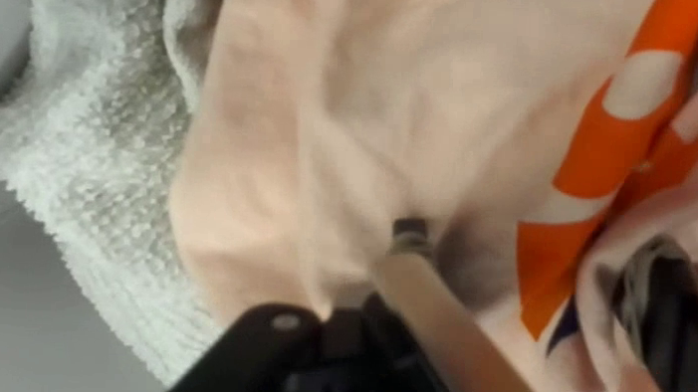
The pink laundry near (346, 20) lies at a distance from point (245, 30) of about 2.5 centimetres.
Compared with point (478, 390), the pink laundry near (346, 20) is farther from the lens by 8.1 centimetres.
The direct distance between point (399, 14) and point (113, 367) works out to 19.2 centimetres.
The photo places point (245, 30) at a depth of 17.7 centimetres.
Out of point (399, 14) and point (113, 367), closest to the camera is point (399, 14).
